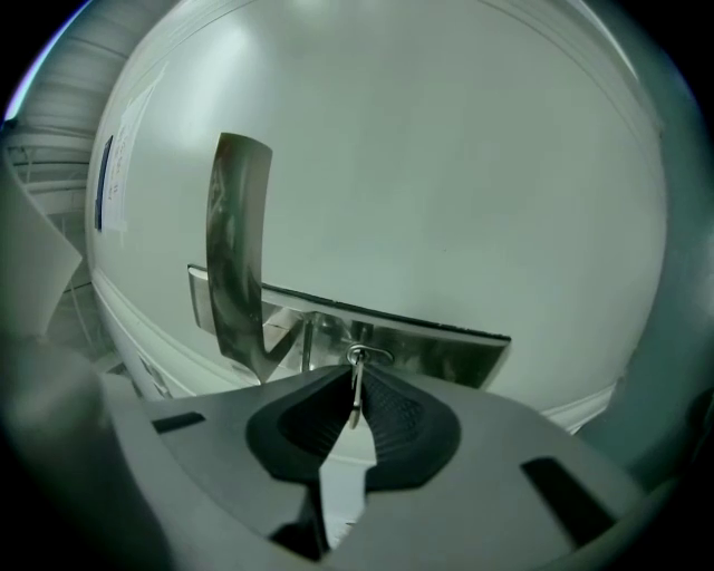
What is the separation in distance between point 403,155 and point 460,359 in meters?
0.168

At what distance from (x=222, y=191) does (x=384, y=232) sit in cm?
9.8

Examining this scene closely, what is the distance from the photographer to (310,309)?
13.3cm

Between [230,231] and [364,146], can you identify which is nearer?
[230,231]

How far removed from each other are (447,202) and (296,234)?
0.111 meters

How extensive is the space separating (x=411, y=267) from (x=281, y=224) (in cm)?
10.1

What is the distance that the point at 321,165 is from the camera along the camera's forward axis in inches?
4.04

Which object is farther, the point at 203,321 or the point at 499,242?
the point at 203,321

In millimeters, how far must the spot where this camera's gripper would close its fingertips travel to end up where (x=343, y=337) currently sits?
34

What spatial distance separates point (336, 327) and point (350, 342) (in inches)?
0.74

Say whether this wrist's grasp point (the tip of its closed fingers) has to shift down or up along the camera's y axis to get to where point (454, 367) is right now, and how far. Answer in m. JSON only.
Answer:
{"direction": "down", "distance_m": 0.022}

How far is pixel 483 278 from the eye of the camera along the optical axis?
11.3 cm

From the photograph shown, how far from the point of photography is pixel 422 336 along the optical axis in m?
0.125

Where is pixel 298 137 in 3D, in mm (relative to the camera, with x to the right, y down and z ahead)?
(-44, -109, 97)

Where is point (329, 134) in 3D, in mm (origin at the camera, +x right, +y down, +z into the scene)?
(-21, -107, 95)

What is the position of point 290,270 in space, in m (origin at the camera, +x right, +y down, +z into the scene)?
(-0.053, -0.011, 0.126)

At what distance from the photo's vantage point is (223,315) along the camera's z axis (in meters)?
0.083

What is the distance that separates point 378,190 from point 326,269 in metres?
0.067

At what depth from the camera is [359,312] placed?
0.128 m

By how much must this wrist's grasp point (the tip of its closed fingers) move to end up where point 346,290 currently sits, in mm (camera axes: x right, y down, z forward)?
(-2, -49, 20)

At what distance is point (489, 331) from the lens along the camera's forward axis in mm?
124

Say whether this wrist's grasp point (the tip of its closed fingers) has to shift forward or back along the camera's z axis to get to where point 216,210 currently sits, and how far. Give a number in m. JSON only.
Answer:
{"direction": "back", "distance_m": 0.041}

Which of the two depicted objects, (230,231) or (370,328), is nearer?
(230,231)

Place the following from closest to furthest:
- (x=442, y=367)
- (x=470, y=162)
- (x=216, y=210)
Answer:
(x=216, y=210)
(x=470, y=162)
(x=442, y=367)

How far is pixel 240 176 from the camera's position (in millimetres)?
66

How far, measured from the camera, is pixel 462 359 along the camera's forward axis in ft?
0.420

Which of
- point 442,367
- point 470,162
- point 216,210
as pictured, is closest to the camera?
point 216,210
